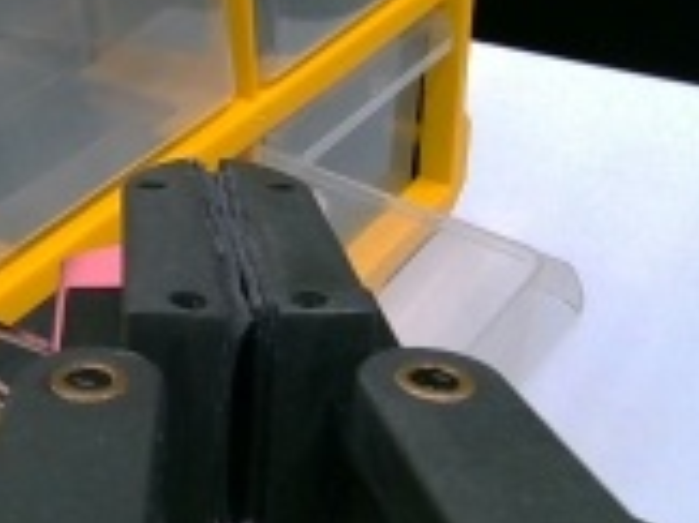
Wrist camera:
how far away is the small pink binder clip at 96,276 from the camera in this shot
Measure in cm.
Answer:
approx. 11.3 cm
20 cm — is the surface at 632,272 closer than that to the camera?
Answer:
no
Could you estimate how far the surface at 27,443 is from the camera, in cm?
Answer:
approx. 6.6 cm
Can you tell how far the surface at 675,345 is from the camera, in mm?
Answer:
approx. 380 mm
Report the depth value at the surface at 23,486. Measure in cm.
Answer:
approx. 6.1 cm
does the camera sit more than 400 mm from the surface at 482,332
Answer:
no
